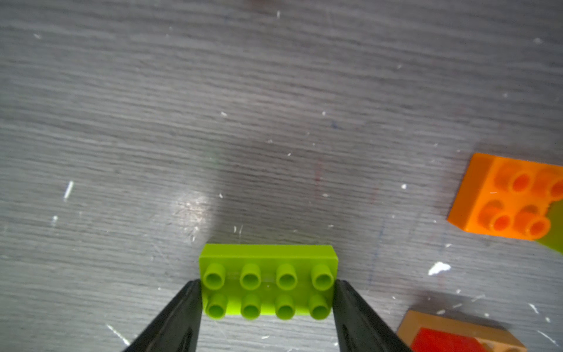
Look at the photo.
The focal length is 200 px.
Query: Distance of the orange square brick at x=506, y=198 relative to the lime green brick at x=267, y=273? Use millimeters.
Result: 103 mm
Query: I need the actual distance from the table at x=273, y=106 to point x=336, y=116, not the on-screen one. Use millimeters.
Result: 26 mm
Query: Give the depth of the lime green brick at x=267, y=273 relative to the camera. Use millimeters.
Result: 89 mm
Query: How far into the scene is the table at x=273, y=106, counting from the camera? Use millimeters.
Result: 79 mm
Query: What's the z-distance of the orange square brick at x=506, y=198 from the camera? Use millimeters.
Result: 80 mm
Query: What's the 3D distance point x=50, y=44 to point x=69, y=136? Use millimeters.
Result: 32 mm
